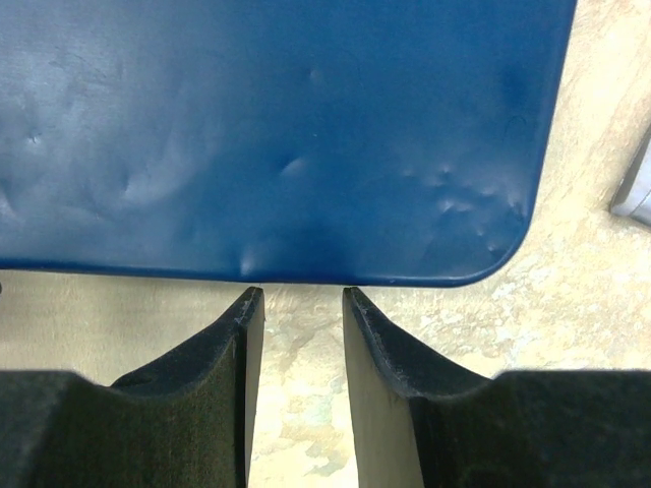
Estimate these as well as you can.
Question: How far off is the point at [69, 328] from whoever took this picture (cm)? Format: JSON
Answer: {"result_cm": 18.4}

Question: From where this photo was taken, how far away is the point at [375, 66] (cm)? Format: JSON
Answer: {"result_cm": 11.3}

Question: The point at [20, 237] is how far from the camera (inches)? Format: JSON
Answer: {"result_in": 4.5}

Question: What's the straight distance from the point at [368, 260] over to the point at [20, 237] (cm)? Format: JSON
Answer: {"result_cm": 9.5}

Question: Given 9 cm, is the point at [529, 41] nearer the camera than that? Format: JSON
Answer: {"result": false}

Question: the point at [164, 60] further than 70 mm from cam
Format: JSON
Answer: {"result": true}

